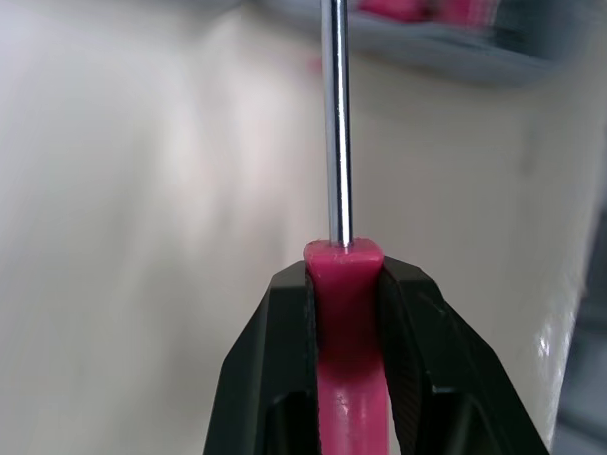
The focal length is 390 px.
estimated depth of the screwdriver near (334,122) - 8.5 centimeters.
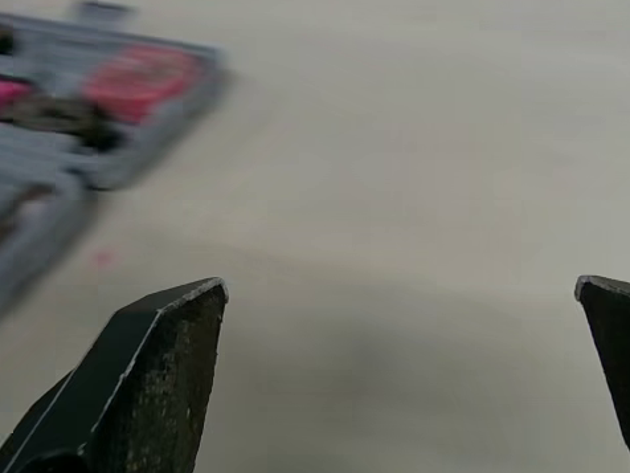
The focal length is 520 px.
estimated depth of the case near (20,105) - 28.0 centimeters.
